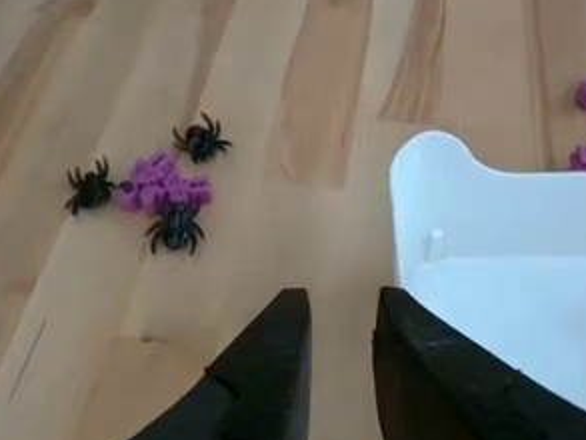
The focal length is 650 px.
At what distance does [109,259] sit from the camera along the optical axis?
0.30m

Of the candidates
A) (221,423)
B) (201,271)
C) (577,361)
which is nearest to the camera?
(221,423)

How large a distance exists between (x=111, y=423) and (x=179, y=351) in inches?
1.53

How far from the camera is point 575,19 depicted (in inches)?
15.23

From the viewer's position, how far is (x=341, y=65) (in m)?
0.37

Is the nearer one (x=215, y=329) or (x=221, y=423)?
(x=221, y=423)

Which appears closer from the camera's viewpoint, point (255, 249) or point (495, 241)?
point (495, 241)

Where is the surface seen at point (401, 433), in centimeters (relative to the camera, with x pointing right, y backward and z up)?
(1.5, -8.9, -2.9)

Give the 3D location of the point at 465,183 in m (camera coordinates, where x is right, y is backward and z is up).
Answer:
(0.066, -0.250, 0.014)

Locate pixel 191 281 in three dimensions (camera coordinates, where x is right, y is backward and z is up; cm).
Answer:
(-4.6, -29.4, -2.7)

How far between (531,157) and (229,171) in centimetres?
15.2

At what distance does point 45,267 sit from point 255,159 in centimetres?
11.4

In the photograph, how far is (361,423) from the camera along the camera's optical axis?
0.830 ft

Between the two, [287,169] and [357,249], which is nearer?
[357,249]

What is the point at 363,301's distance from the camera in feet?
0.93

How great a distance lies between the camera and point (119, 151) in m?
0.34

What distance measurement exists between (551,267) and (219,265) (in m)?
0.15

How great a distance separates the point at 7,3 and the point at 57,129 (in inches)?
5.08

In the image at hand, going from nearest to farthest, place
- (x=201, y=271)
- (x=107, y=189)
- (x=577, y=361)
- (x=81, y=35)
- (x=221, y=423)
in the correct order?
(x=221, y=423), (x=577, y=361), (x=201, y=271), (x=107, y=189), (x=81, y=35)

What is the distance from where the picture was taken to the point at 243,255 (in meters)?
0.30

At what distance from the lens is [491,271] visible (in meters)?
0.29

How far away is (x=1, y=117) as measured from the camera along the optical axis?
0.36 m
